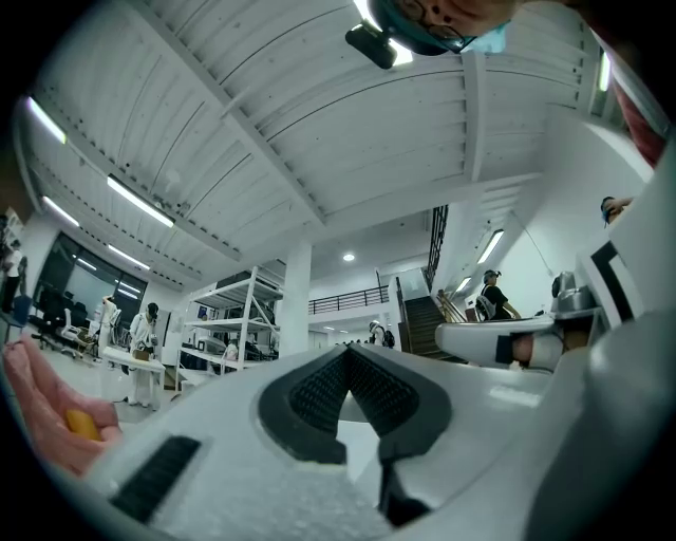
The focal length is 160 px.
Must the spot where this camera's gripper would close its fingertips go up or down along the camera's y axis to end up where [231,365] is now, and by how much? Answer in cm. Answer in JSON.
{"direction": "down", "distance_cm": 89.7}

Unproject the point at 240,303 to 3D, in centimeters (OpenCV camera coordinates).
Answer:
(-164.3, 58.5, 231.9)

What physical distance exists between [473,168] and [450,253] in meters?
2.22

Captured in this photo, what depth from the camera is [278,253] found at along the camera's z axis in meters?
2.56

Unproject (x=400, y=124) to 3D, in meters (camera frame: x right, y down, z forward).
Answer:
(0.581, -1.401, 1.179)

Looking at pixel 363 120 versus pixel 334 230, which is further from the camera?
pixel 334 230

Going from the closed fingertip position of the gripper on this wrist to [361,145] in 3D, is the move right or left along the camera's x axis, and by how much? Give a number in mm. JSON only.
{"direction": "right", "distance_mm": 205}

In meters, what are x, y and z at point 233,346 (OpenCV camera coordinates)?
(-1.190, 0.870, 1.474)

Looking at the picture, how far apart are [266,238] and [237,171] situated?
1.27 m

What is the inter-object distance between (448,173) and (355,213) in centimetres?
133.1

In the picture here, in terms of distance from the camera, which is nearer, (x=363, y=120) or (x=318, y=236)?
(x=363, y=120)

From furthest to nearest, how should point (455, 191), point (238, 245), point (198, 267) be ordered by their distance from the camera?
point (198, 267) → point (238, 245) → point (455, 191)

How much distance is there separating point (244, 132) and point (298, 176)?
2.518 feet

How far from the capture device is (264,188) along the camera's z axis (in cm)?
177.7

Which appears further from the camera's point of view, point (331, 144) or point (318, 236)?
point (318, 236)

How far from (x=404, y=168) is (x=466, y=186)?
0.82m

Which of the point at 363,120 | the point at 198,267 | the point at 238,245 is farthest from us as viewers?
the point at 198,267

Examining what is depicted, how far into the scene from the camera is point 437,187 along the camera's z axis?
1687 millimetres

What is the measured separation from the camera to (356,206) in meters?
2.09

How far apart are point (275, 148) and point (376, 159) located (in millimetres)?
1085

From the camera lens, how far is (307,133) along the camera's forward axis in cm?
126.3

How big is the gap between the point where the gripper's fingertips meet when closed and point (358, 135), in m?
1.82

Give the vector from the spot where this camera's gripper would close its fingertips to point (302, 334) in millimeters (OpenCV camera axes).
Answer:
(-447, 709, 1610)

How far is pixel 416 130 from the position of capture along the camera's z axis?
121.7 centimetres

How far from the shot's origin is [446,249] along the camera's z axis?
3.28 m

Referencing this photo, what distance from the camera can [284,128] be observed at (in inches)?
46.74

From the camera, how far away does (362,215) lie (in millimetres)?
2012
